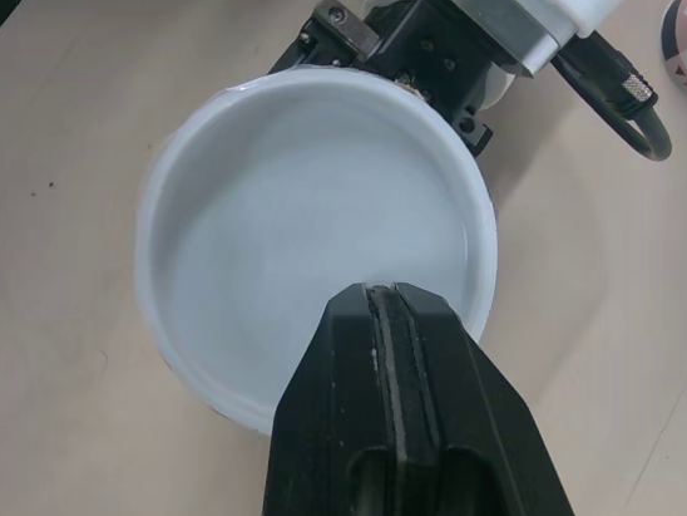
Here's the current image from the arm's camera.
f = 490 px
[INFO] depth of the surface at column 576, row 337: 0.250 m.
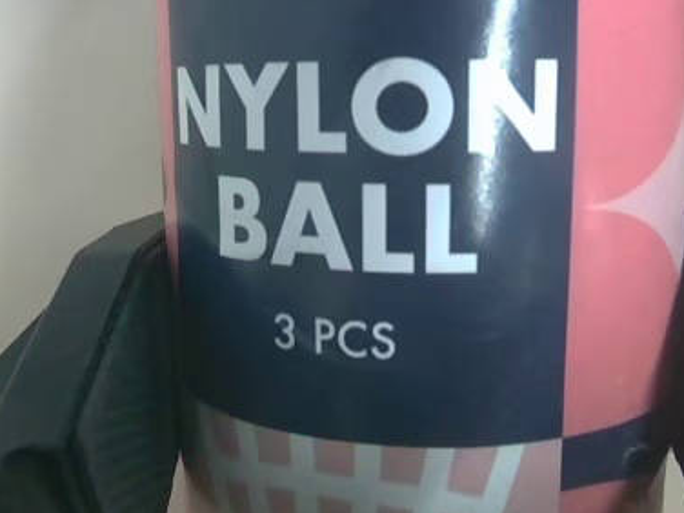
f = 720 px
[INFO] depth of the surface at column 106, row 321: 0.070 m.
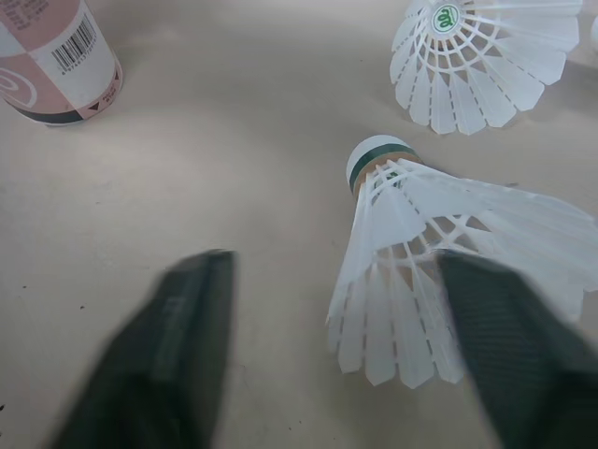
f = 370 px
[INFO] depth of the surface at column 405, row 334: 0.109 m.
